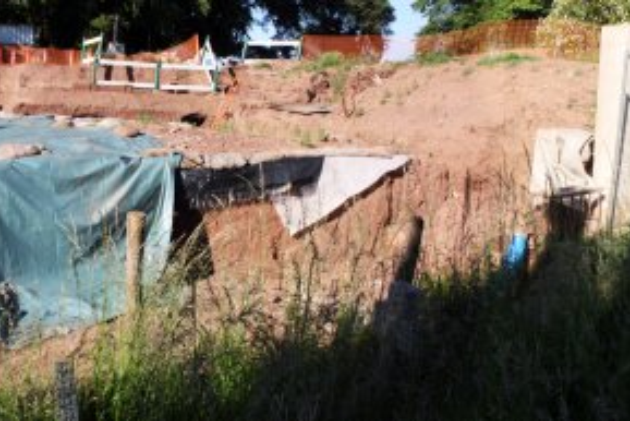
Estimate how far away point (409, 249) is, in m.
5.836
